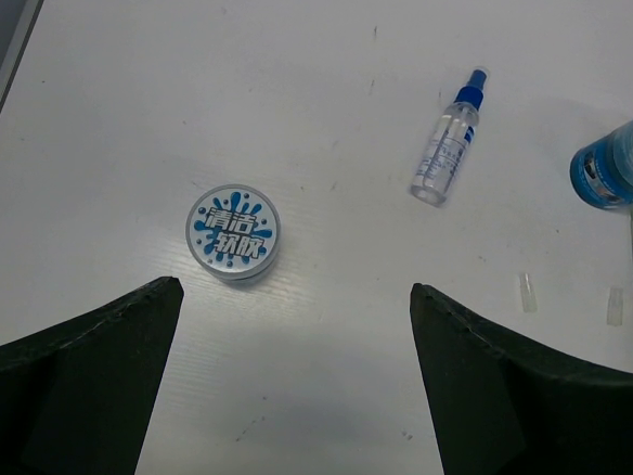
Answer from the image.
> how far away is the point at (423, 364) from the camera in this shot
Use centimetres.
13.2
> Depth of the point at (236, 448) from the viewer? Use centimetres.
32.3
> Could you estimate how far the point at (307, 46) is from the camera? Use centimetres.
39.3
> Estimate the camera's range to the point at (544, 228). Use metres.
0.383
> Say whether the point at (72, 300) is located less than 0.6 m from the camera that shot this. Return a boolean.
true
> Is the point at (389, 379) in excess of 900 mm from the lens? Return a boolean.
false
